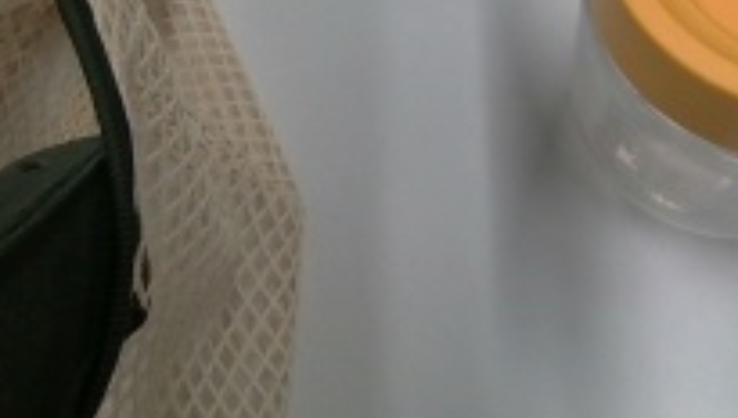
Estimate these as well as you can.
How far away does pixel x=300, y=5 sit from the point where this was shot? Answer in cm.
24.7 cm

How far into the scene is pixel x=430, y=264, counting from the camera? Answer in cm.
21.4 cm

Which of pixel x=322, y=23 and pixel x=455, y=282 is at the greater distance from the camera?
Pixel x=322, y=23

